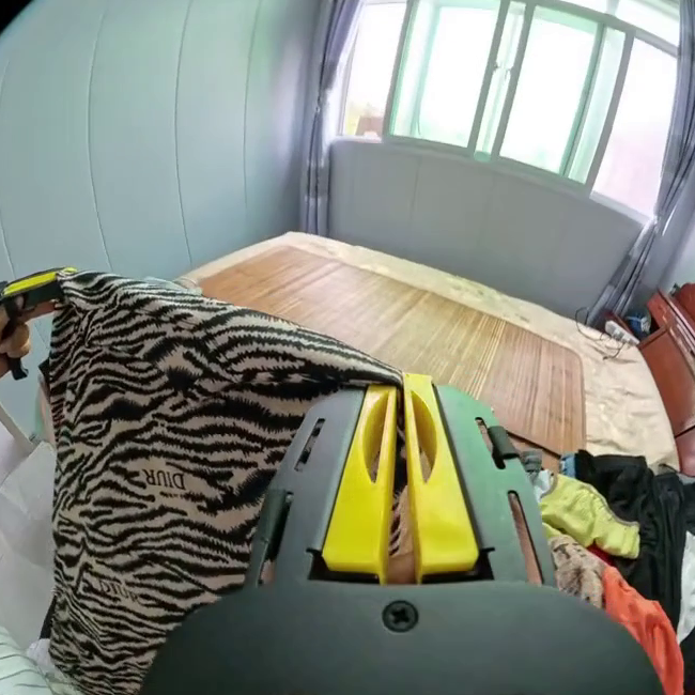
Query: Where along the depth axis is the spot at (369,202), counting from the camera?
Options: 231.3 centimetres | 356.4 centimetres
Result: 231.3 centimetres
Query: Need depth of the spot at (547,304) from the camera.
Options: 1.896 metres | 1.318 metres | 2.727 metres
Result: 1.896 metres
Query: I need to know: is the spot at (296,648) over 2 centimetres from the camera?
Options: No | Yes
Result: Yes
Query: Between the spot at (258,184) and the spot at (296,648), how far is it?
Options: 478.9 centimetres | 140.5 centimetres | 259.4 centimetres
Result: 259.4 centimetres
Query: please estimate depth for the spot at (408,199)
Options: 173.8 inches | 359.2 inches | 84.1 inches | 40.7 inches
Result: 84.1 inches
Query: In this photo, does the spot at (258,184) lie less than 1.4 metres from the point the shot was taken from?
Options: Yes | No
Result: No
